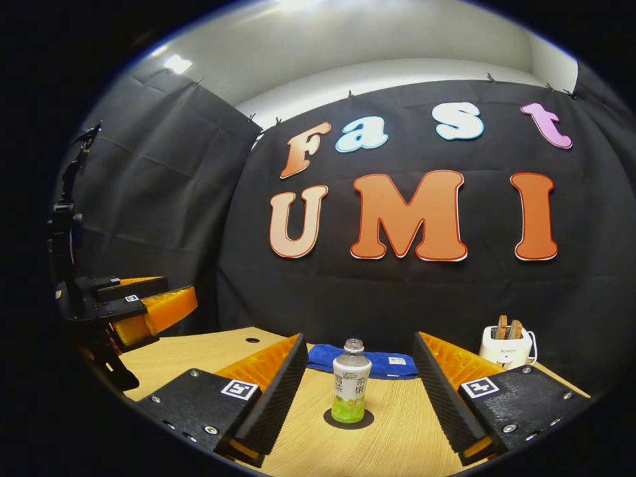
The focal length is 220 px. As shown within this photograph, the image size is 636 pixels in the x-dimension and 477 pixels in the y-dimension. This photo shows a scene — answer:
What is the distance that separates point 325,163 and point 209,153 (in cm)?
73.3

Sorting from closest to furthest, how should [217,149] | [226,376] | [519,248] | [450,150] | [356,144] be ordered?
1. [226,376]
2. [519,248]
3. [450,150]
4. [356,144]
5. [217,149]

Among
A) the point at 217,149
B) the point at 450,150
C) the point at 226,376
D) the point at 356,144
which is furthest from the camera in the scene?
the point at 217,149

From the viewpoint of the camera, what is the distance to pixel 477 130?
45.4 cm

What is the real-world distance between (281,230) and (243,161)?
0.72m

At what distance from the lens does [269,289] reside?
79.3cm

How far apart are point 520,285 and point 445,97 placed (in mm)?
811

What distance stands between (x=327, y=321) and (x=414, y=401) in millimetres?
388

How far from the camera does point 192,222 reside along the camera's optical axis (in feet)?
3.00

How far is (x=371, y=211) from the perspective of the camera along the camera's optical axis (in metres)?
0.61

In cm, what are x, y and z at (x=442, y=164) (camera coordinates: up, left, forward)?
(25.2, -35.2, 50.9)

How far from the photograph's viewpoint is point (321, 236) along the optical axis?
2.298ft

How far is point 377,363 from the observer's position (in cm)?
44.8

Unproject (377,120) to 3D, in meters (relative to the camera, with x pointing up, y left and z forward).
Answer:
(0.532, -0.209, 0.698)

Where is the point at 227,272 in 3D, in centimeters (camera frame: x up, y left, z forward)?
(-18.6, 46.0, 98.9)

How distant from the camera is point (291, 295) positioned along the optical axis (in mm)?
724

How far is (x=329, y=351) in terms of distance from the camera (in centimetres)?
54.8

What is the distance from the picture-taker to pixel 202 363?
42.8cm

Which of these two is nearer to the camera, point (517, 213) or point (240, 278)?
point (517, 213)

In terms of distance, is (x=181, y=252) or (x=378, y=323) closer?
(x=378, y=323)

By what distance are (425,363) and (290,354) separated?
3.18 inches

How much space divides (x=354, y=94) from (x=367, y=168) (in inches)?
25.39
